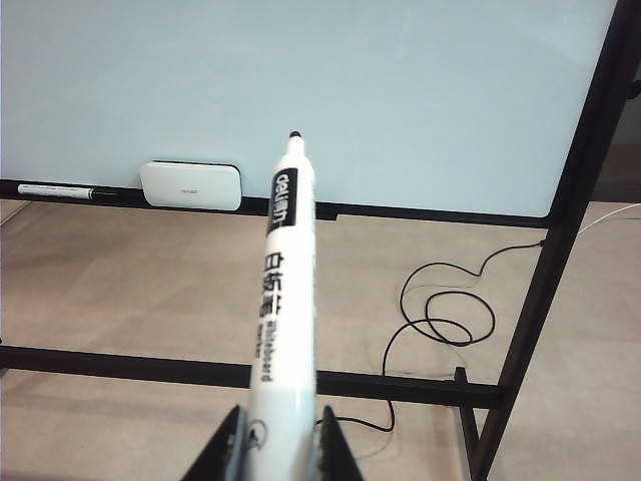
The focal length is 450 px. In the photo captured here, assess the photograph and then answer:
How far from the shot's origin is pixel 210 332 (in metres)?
1.373

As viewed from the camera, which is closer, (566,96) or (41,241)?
(566,96)

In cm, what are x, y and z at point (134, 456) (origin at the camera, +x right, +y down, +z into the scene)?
(-43.4, 49.2, 103.6)

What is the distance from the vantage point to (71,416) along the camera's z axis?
3.683ft

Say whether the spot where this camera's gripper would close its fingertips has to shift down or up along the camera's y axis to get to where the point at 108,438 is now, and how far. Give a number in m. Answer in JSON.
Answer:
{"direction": "down", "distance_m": 0.431}

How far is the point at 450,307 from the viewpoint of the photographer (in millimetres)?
1481

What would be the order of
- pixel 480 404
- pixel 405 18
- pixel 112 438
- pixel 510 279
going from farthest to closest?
pixel 510 279, pixel 112 438, pixel 480 404, pixel 405 18

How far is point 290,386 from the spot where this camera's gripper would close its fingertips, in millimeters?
9

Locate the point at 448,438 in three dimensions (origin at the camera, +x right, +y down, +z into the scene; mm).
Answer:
(288, 471, 1081)

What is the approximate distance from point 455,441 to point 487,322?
45.5cm

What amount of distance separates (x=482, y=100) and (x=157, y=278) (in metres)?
1.354

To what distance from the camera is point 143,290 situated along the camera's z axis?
154.5 cm

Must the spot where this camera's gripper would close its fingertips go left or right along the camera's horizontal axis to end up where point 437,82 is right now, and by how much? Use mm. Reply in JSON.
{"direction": "right", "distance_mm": 135}

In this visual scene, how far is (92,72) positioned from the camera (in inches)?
21.82

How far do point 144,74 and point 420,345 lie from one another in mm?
1057

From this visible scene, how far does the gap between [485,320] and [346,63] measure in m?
1.124

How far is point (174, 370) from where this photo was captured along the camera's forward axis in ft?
2.681

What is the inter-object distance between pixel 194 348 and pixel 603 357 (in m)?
1.169

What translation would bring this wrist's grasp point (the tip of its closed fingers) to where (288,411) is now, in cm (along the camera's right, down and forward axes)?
(0.1, 0.0, 0.3)

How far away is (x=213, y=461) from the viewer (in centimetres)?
8.1

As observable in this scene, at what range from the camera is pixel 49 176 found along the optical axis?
0.638 meters

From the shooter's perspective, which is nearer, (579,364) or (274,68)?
(274,68)

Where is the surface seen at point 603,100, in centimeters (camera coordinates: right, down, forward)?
(30.6, -15.3, 50.4)

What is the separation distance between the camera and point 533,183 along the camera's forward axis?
1.880 ft

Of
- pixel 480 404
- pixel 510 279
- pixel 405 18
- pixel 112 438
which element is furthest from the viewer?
pixel 510 279

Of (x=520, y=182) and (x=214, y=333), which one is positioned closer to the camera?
(x=520, y=182)

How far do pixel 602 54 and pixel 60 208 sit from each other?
211.2 cm
